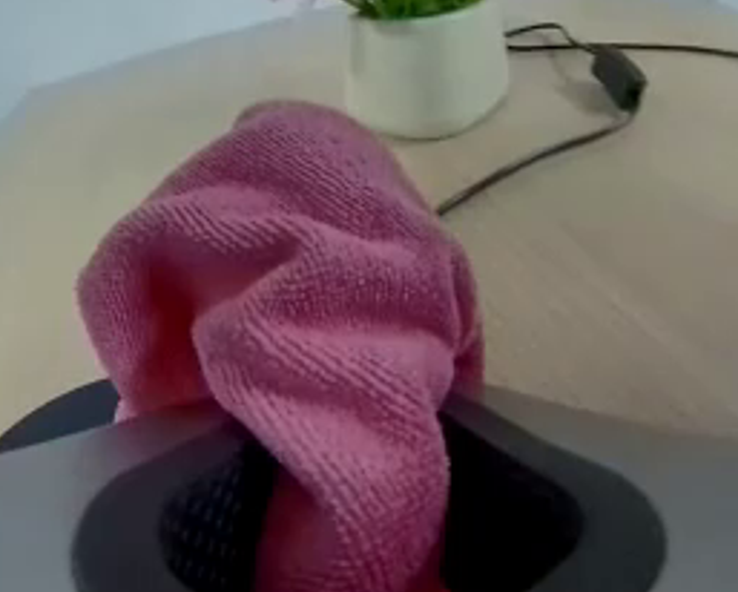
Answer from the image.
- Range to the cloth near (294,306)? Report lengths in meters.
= 0.078
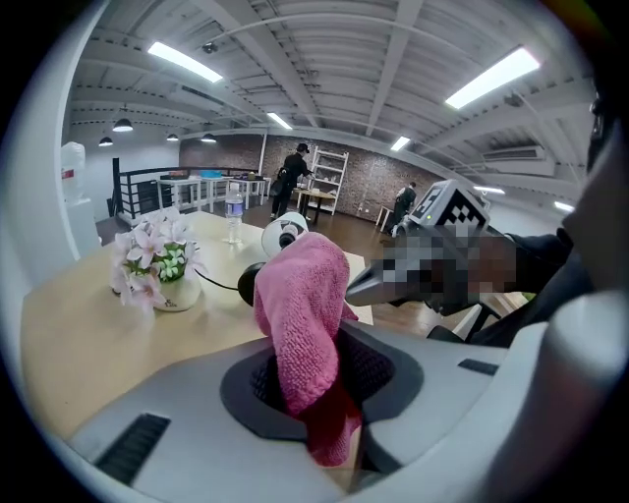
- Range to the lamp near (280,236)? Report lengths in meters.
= 0.472
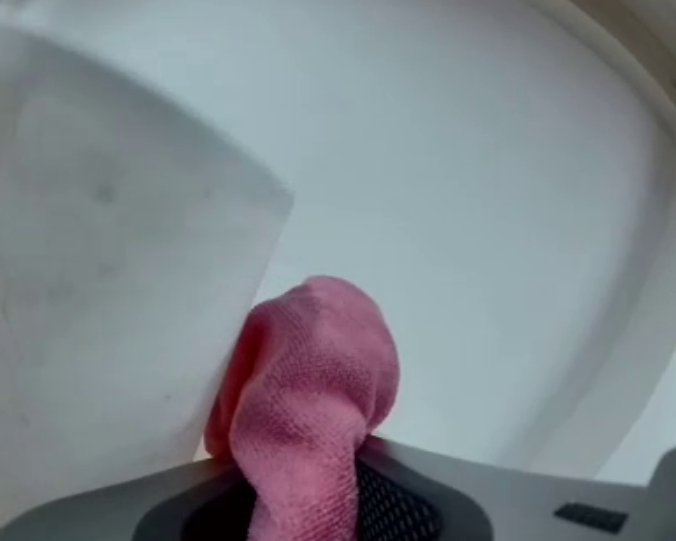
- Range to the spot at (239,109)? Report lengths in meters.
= 0.786
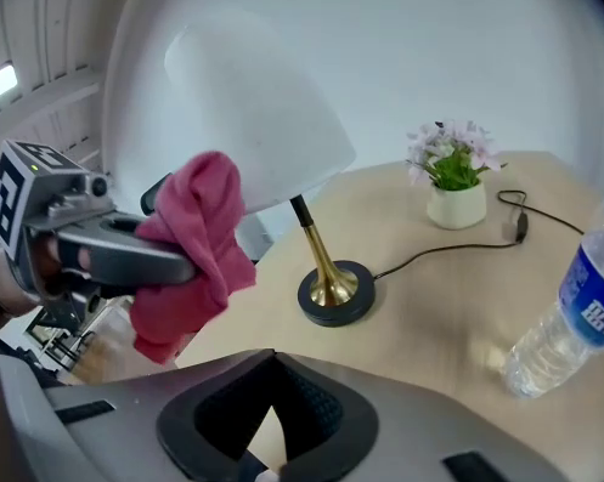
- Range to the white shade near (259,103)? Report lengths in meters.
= 0.118
